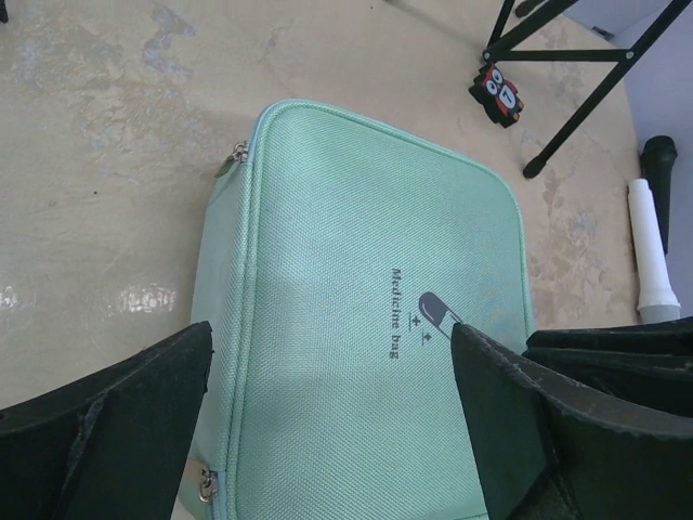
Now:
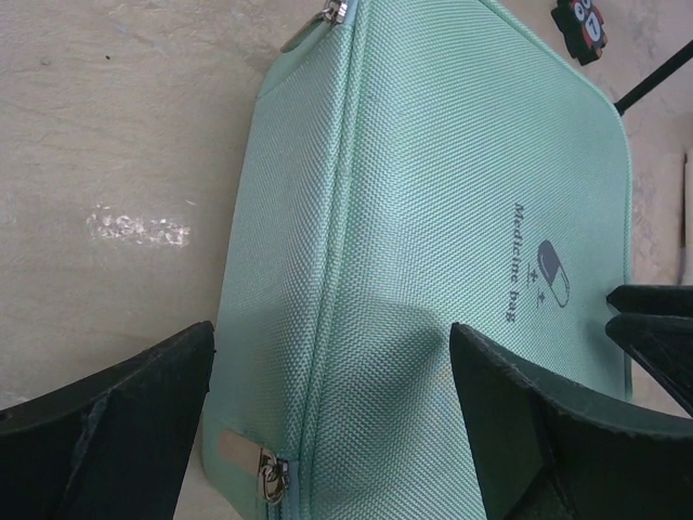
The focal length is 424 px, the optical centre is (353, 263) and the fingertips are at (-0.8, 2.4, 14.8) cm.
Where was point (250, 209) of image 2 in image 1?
[203, 290]
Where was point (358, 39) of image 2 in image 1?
[256, 171]
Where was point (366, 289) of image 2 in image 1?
[271, 344]
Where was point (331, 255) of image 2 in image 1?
[244, 323]
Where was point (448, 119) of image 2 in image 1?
[331, 215]
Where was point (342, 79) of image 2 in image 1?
[247, 199]
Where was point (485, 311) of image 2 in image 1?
[368, 353]
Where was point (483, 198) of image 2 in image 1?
[363, 268]
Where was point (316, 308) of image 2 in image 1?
[236, 359]
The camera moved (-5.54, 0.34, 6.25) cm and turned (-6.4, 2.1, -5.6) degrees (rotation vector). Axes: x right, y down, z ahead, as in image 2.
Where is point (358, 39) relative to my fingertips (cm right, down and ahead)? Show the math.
Match in image 1: (256, 171)
Lens distortion: small
Without the rotation = (256, 171) rotated by (6.4, -2.1, 5.6) degrees = (248, 109)
Shift in x = 248 - 358 = -110 px
Pixels from centre = 248 - 353 = -105 px
Depth = (focal length × move right - pixels from centre × move ahead) / shift = (424 × (-5.54) - (-105) × 6.25) / (-110) = (-2348.96 - (-656.25)) / (-110) = -1692.71 / (-110) = 15.4 cm
Right of the camera = (x - centre x) × depth / focal length = (358 - 353) × 15.4 / 424 = 0.2 cm
Down from the camera = (y - centre y) × depth / focal length = (39 - 263) × 15.4 / 424 = -8.1 cm
From the fingertips = (right, down, depth) - fingertips = (0.2, -8.1, 15.4) - (-0.8, 2.4, 14.8) = (1.0, -10.5, 0.6) cm
Is that point where the fingertips would close? no
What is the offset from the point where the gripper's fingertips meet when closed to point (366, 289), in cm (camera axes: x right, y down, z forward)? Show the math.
Match in image 1: (271, 344)
Lens distortion: small
Without the rotation = (271, 344) rotated by (6.4, -2.1, 5.6) degrees = (251, 287)
Shift in x = 251 - 366 = -115 px
Pixels from centre = 251 - 353 = -102 px
Depth = (focal length × move right - pixels from centre × move ahead) / shift = (424 × (-5.54) - (-102) × 6.25) / (-115) = (-2348.96 - (-637.5)) / (-115) = -1711.46 / (-115) = 14.9 cm
Right of the camera = (x - centre x) × depth / focal length = (366 - 353) × 14.9 / 424 = 0.5 cm
Down from the camera = (y - centre y) × depth / focal length = (289 - 263) × 14.9 / 424 = 0.9 cm
From the fingertips = (right, down, depth) - fingertips = (0.5, 0.9, 14.9) - (-0.8, 2.4, 14.8) = (1.3, -1.5, 0.1) cm
Is that point where the fingertips would close? maybe
